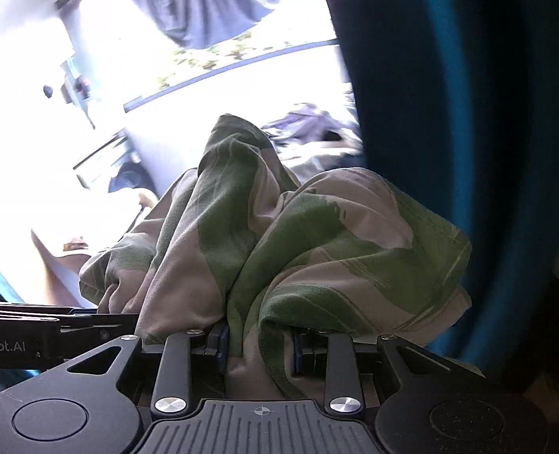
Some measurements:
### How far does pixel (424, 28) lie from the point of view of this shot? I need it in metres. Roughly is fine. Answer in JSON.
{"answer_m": 0.2}

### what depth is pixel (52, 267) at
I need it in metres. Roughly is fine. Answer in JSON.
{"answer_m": 1.2}

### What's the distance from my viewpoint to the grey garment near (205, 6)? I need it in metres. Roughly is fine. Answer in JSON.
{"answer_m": 1.4}

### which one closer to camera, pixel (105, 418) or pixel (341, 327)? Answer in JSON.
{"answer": "pixel (105, 418)"}

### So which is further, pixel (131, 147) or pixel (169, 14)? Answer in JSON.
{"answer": "pixel (131, 147)"}

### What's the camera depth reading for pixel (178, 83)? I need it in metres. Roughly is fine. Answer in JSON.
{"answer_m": 1.8}

